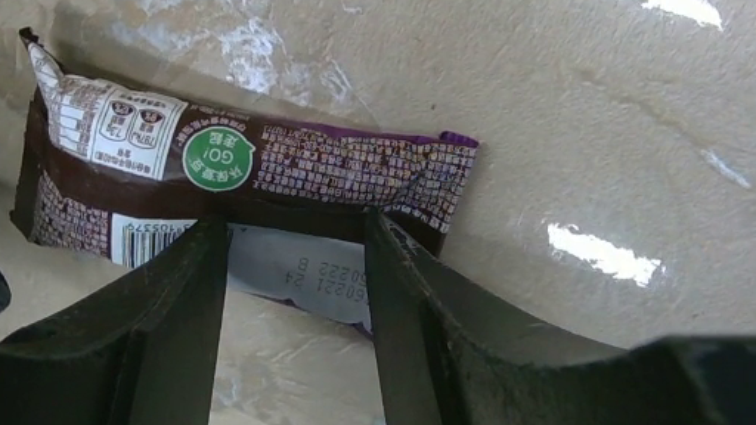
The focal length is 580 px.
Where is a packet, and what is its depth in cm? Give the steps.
Location: (126, 164)
Edges: (25, 137), (441, 239)
Size in pixels = √((441 - 25)² + (239 - 137)²) = 428 px
True size ≈ 11.2 cm
Distance from the camera = focal length × true size / size in pixels = 580 × 11.2 / 428 = 15.2 cm
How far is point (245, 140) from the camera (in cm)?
13.8
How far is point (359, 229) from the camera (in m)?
0.14
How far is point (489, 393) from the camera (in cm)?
5.3
